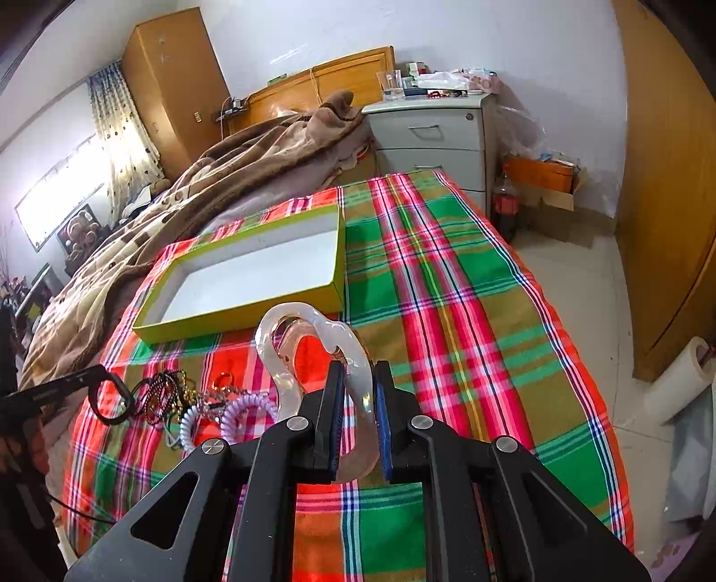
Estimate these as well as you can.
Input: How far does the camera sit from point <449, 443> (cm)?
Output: 6.5
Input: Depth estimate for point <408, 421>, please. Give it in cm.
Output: 7.7
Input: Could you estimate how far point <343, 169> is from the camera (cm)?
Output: 84.5
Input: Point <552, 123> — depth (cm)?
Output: 73.1
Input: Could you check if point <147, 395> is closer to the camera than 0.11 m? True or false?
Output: False
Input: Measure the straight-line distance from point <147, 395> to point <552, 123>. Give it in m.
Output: 1.410
